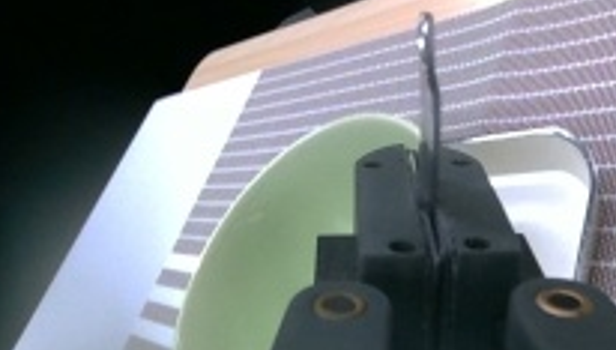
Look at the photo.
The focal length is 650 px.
What distance separates the spot at pixel (174, 186) from the camera? [inches] Use a full sentence.
In this image, the depth of the spot at pixel (174, 186) is roughly 19.2 inches.
Depth to the spot at pixel (566, 31), please. [inches] Use a full sentence.
Looking through the camera, the spot at pixel (566, 31) is about 10.9 inches away.
Please report the distance between the lens and the spot at pixel (234, 339). [inches] Use a full sentence.
Relative to the camera, the spot at pixel (234, 339) sits at a depth of 9.8 inches.
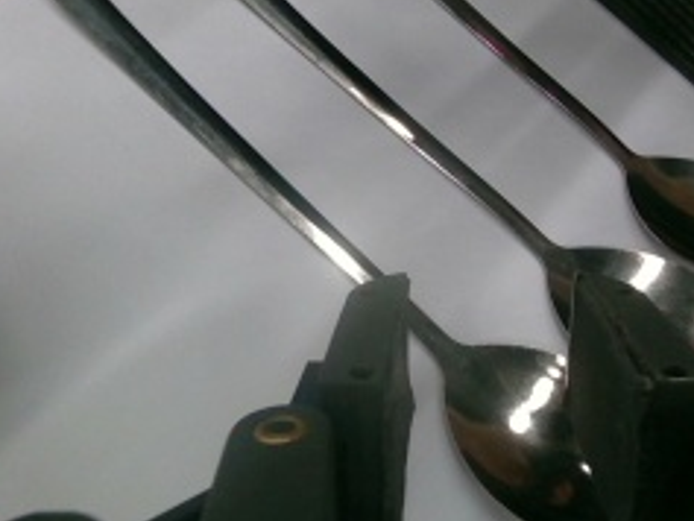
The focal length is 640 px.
What distance separates the spot at pixel (144, 42) from the camera? [inches] Use a full sentence.
In this image, the depth of the spot at pixel (144, 42) is roughly 6.4 inches.
Depth to the spot at pixel (437, 405), please. [inches] Use a full sentence.
Looking through the camera, the spot at pixel (437, 405) is about 5.4 inches away.
Please report the distance between the lens and the spot at pixel (516, 361). [inches] Use a full sentence.
Relative to the camera, the spot at pixel (516, 361) sits at a depth of 5.3 inches.
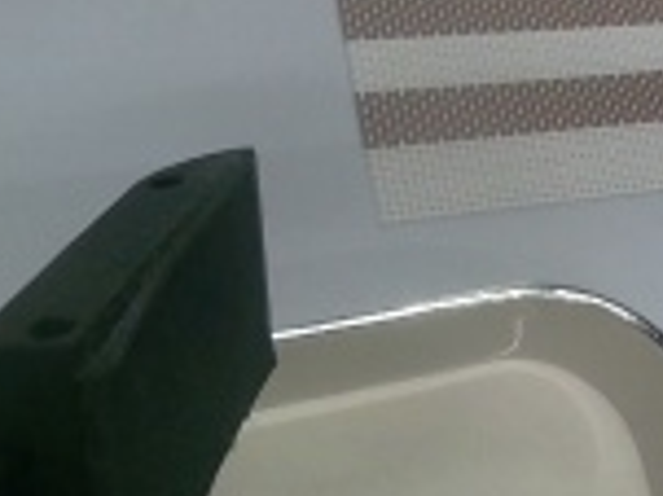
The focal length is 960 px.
What distance separates the spot at pixel (41, 410) from the camera? [inches] Use a full sentence.
In this image, the depth of the spot at pixel (41, 410) is roughly 2.8 inches.
Depth to the spot at pixel (182, 72), please. [inches] Use a full sentence.
Looking through the camera, the spot at pixel (182, 72) is about 7.0 inches away.
Please report the distance between the lens and the spot at pixel (621, 454). [inches] Use a full sentence.
Relative to the camera, the spot at pixel (621, 454) sits at a depth of 6.3 inches.
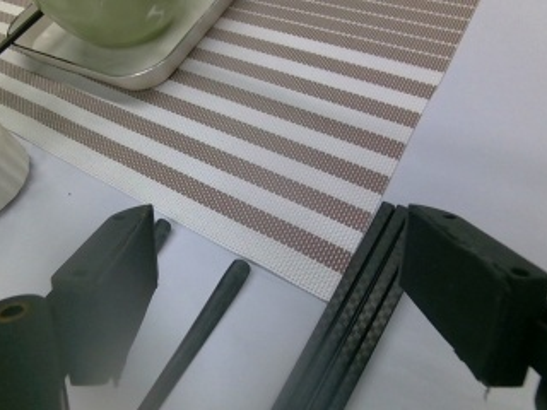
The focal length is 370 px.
What distance separates the spot at pixel (517, 82) from the camera? [inches] Use a full sentence.
In this image, the depth of the spot at pixel (517, 82) is roughly 8.3 inches.
Depth to the spot at pixel (82, 325), please. [inches] Use a full sentence.
Looking through the camera, the spot at pixel (82, 325) is about 2.0 inches away.
Please report the distance between the lens and the spot at pixel (397, 304). [inches] Use a full sentence.
Relative to the camera, the spot at pixel (397, 304) sits at a depth of 6.3 inches.
